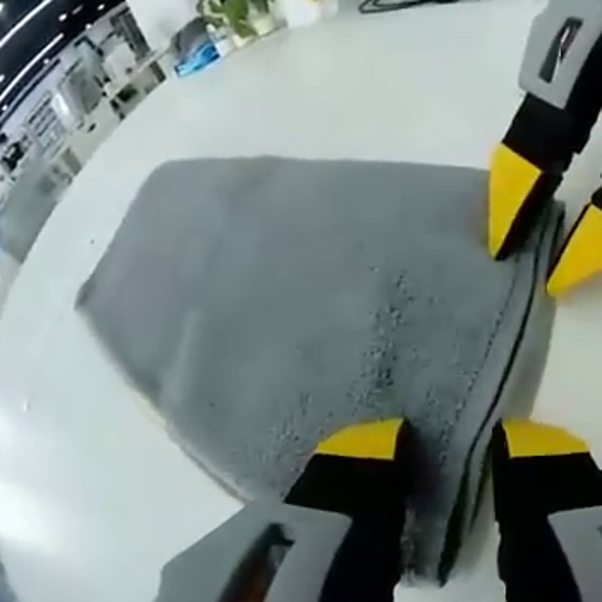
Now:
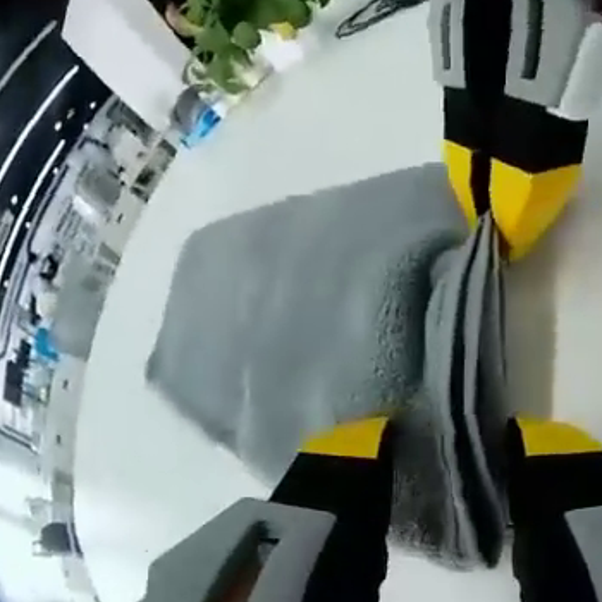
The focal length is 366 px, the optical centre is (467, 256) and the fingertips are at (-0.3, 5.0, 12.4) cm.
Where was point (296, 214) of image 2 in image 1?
[288, 175]
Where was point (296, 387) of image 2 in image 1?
[250, 357]
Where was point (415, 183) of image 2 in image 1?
[442, 182]
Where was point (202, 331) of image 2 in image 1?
[151, 268]
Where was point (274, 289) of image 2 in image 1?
[247, 245]
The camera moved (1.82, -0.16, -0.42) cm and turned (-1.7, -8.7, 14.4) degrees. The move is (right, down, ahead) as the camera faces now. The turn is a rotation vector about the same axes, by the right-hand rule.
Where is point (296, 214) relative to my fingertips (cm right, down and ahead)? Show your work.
Same point in image 1: (288, 175)
Lens distortion: too large to triangulate
Depth by eye ≈ 23.0 cm
Right of the camera ≈ -11.7 cm
Down from the camera ≈ -2.9 cm
Offset = (right, down, depth) − fingertips = (-11.7, -2.9, 23.0) − (-0.3, 5.0, 12.4) = (-11.4, -7.9, 10.6) cm
Is that point where the fingertips would close? no
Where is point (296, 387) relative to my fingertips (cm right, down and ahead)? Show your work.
Same point in image 1: (250, 357)
Lens distortion: too large to triangulate
Depth by eye ≈ 15.8 cm
Right of the camera ≈ -8.4 cm
Down from the camera ≈ 6.5 cm
Offset = (right, down, depth) − fingertips = (-8.4, 6.5, 15.8) − (-0.3, 5.0, 12.4) = (-8.1, 1.5, 3.4) cm
Is that point where the fingertips would close? no
